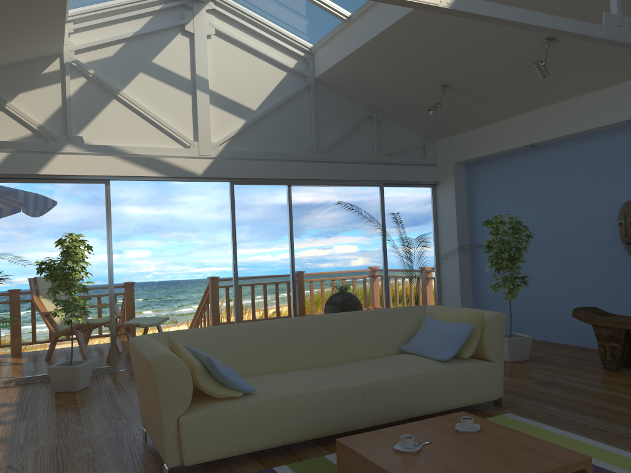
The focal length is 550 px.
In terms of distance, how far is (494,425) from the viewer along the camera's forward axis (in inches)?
108

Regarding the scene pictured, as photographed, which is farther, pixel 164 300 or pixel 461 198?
pixel 164 300

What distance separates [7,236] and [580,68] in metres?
5.62

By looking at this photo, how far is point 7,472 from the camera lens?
2999 millimetres

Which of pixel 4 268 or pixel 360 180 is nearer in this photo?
pixel 4 268

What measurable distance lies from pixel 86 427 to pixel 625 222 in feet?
16.1

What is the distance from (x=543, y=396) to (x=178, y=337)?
2634 millimetres

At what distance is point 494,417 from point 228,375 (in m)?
1.75

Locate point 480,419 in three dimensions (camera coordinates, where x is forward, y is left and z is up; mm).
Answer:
(2868, -865, -959)

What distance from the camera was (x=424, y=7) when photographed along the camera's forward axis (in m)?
2.51

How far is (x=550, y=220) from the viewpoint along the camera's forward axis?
6044 millimetres

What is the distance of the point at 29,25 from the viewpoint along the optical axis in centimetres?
460

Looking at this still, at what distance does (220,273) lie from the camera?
41.5 feet

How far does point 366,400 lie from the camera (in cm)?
324

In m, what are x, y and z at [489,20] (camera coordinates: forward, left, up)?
(2.70, -0.86, 1.07)

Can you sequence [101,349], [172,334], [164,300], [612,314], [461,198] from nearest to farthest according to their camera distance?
[172,334]
[612,314]
[101,349]
[461,198]
[164,300]

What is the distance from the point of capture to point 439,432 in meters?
2.70

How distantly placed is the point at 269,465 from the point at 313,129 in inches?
178

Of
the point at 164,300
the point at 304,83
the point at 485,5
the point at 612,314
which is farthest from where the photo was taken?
the point at 164,300

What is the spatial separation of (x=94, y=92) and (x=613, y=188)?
5.31 m

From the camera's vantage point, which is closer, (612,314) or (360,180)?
(612,314)

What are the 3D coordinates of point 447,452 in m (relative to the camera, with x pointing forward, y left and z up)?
(2.43, -0.58, -0.96)

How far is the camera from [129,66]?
5799 mm
